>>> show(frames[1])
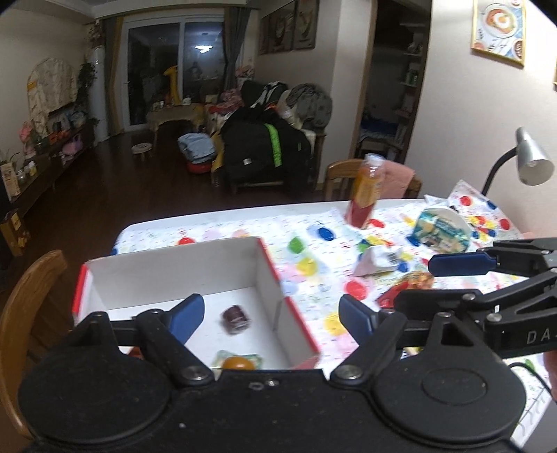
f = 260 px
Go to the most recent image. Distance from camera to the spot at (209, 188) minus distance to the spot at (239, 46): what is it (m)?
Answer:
Approximately -1.37 metres
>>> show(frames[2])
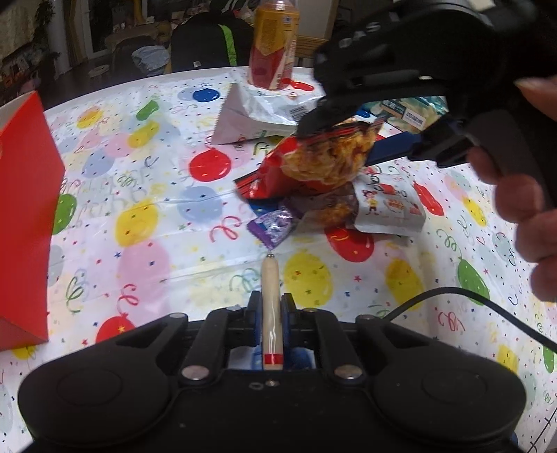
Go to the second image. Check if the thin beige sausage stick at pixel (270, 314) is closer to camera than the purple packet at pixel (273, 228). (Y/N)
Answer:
Y
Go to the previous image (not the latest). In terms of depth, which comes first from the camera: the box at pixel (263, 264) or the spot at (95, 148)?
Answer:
The box at pixel (263, 264)
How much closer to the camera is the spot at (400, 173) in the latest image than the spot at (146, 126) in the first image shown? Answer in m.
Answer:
3.65 metres
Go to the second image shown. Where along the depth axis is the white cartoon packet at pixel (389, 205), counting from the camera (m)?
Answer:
Approximately 0.19 metres
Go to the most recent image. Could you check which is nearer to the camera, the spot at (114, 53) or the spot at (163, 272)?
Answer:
The spot at (163, 272)
